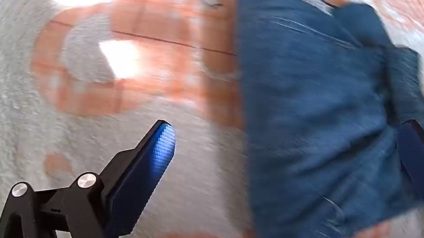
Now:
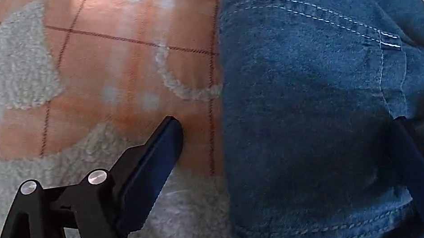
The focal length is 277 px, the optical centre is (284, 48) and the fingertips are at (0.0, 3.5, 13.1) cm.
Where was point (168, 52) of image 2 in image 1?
[201, 51]
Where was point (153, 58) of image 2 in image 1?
[191, 54]
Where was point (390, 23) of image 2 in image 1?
[346, 37]
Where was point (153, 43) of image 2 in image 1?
[190, 45]
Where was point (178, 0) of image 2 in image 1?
[204, 19]
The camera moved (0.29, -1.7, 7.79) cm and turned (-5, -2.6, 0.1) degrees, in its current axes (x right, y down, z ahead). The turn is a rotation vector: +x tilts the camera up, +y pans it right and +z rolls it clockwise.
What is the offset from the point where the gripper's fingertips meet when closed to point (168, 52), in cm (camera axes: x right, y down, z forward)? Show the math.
Same point in image 1: (201, 51)
Lens distortion: small
Corrected for the turn = (201, 51) rotated by (5, 2.6, -0.1) degrees = (214, 27)
Parallax in x = 214 - 168 = 46 px
Pixels from centre = 214 - 284 = -70 px
Depth = (focal length * move right - pixels from centre * move ahead) / parallax = (277 * 0.29 - (-70) * 7.79) / 46 = (80.33 - (-545.3)) / 46 = 625.63 / 46 = 13.6 cm
Right of the camera ~ -6.0 cm
Down from the camera ~ 0.2 cm
From the fingertips = (right, down, depth) - fingertips = (-6.0, 0.2, 13.6) - (0.0, 3.5, 13.1) = (-6.0, -3.3, 0.5) cm
Between the fingers? no
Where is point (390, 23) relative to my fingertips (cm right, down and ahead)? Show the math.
Same point in image 1: (346, 37)
Lens distortion: too large to triangulate
Depth ~ 14.8 cm
Right of the camera ~ 6.0 cm
Down from the camera ~ -1.4 cm
From the fingertips = (right, down, depth) - fingertips = (6.0, -1.4, 14.8) - (0.0, 3.5, 13.1) = (6.0, -4.9, 1.7) cm
Between the fingers? no
